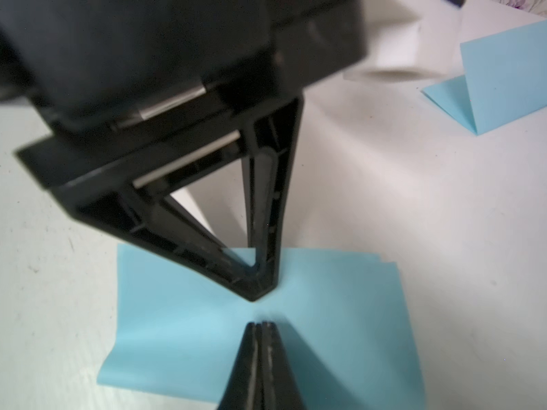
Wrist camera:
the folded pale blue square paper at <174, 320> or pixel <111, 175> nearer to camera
The nearer one is pixel <111, 175>.
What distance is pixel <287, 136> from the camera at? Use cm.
The depth is 6.8 cm.
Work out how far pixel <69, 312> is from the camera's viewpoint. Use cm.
The camera is 9.9 cm from pixel <69, 312>.
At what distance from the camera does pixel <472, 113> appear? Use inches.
I'd estimate 7.0 in.
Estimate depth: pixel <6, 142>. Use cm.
Depth: 14.8 cm.
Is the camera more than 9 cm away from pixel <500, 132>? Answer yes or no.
yes
